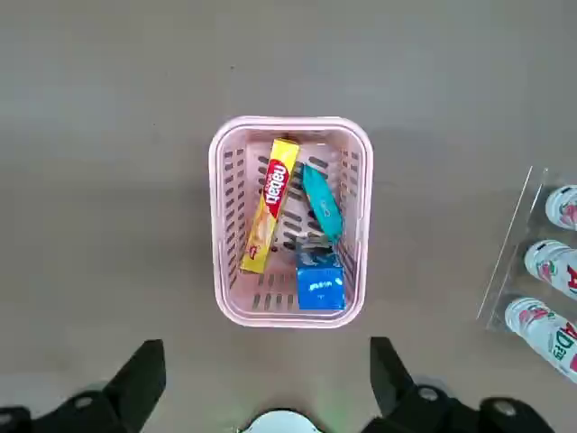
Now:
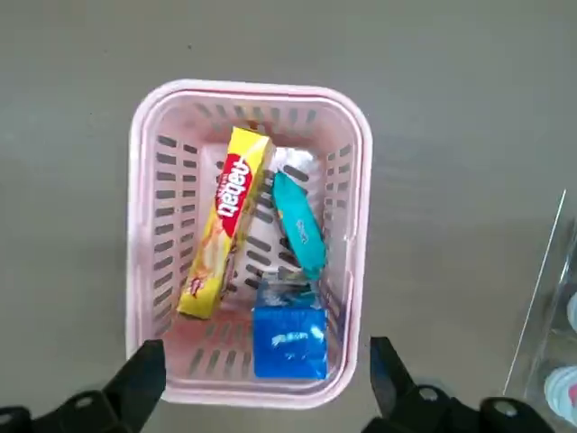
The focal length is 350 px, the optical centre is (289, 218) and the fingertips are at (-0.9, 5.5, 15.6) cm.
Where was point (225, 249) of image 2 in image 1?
[272, 226]
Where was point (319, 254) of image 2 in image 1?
[337, 225]
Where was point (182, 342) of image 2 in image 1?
[245, 288]
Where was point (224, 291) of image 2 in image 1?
[270, 253]
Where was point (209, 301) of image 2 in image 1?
[262, 262]
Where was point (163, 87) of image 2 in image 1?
[229, 124]
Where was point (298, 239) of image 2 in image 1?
[322, 214]
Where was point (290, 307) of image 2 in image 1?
[320, 266]
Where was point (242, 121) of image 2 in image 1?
[279, 133]
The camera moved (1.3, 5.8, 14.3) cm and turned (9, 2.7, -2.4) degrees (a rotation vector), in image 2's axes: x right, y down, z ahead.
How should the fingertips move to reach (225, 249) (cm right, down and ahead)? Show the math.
Same point in image 1: (272, 226)
Lens distortion: small
Corrected for the turn = (272, 226) rotated by (-9, -2.7, 2.4) degrees = (253, 281)
Shift in y = 281 - 249 = 32 px
Pixels from centre = 281 - 218 = 63 px
Depth = (focal length * move down - pixels from centre * move ahead) / shift = (350 * 5.8 - 63 * 14.3) / 32 = (2030 - 900.9) / 32 = 1129.1 / 32 = 35.3 cm
Right of the camera = (x - centre x) * depth / focal length = (225 - 289) * 35.3 / 350 = -6.5 cm
Down from the camera = (y - centre y) * depth / focal length = (249 - 218) * 35.3 / 350 = 3.1 cm
Offset = (right, down, depth) - fingertips = (-6.5, 3.1, 35.3) - (-0.9, 5.5, 15.6) = (-5.6, -2.4, 19.7) cm
Would closing now pinch that exact spot? no
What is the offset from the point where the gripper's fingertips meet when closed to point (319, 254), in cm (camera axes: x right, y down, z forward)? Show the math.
Same point in image 1: (337, 225)
Lens distortion: small
Corrected for the turn = (337, 225) rotated by (-9, -2.7, 2.4) degrees = (319, 282)
Shift in y = 282 - 254 = 28 px
Pixels from centre = 282 - 218 = 64 px
Depth = (focal length * move down - pixels from centre * move ahead) / shift = (350 * 5.8 - 64 * 14.3) / 28 = (2030 - 915.2) / 28 = 1114.8 / 28 = 39.8 cm
Right of the camera = (x - centre x) * depth / focal length = (319 - 289) * 39.8 / 350 = 3.4 cm
Down from the camera = (y - centre y) * depth / focal length = (254 - 218) * 39.8 / 350 = 4.1 cm
Offset = (right, down, depth) - fingertips = (3.4, 4.1, 39.8) - (-0.9, 5.5, 15.6) = (4.3, -1.4, 24.2) cm
Would closing now pinch that exact spot? no
